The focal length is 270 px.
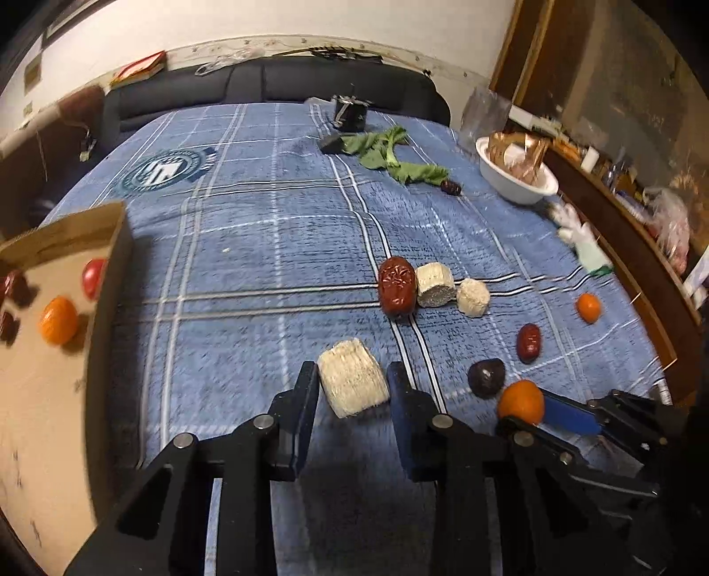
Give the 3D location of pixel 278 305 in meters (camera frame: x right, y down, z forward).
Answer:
(-0.048, 0.004, 0.169)

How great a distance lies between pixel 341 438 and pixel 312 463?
0.79 inches

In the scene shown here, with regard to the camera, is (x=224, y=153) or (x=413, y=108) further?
(x=413, y=108)

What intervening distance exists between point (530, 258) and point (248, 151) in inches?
14.70

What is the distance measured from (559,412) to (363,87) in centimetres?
131.9

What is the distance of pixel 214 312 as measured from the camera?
156 mm

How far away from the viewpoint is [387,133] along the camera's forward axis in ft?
1.257

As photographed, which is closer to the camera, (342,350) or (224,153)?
(342,350)

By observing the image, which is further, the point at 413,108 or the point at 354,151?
the point at 413,108

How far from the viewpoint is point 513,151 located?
1.039 ft

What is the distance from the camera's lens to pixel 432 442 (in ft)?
0.236

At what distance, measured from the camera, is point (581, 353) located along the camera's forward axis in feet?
0.608

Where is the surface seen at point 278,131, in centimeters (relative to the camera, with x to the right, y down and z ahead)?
(-11.8, -26.3, 36.2)

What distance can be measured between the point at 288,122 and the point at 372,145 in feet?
0.581

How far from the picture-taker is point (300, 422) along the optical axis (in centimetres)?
8.0

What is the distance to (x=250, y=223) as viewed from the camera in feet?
0.691

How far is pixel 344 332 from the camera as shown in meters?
0.165

